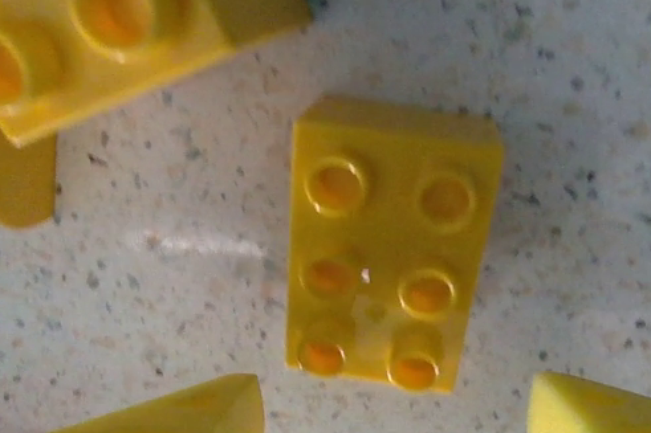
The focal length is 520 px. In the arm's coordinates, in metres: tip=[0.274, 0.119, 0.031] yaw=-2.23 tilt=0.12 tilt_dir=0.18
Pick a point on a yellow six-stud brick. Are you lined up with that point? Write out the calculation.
Yellow six-stud brick: pixel (391, 242)
Where the gripper would land: (395, 390)
Gap right in the picture ≈ 0.000 m
Gap up in the picture ≈ 0.030 m
Picture right, in the arm's axes = (cos(yaw), sin(yaw)) = (cos(-2.23), sin(-2.23)) = (-0.612, -0.790)
Picture up, in the arm's axes = (-sin(yaw), cos(yaw)) = (0.790, -0.612)
Move = gap right × picture right + gap up × picture up = 0.000 × (-0.612, -0.790) + 0.030 × (0.790, -0.612) = (0.024, -0.018) m
Goal = tip + move = (0.274, 0.119) + (0.024, -0.018) = (0.298, 0.101) m
Length of the move = √(0.024² + (-0.018)²) = 0.030 m
Lined up (within 0.02 m)? 0.030 ≥ 0.02, so no
